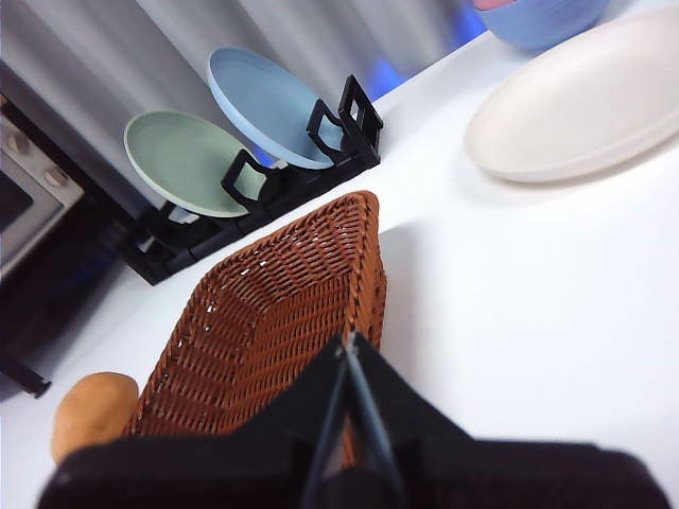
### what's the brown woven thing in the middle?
a wicker-style basket

### how much sideways and how much vertical for the gripper to target the potato at (93, 415)
Left: 19.6 centimeters, then down: 17.8 centimeters

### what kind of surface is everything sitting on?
it's all on a smooth white tabletop.

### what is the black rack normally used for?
it's for holding dishes upright, like when they're drying or being stored.

### Is the cream plate at (573, 101) less than 80 centimeters from the gripper's fingertips? Yes or no?
Yes

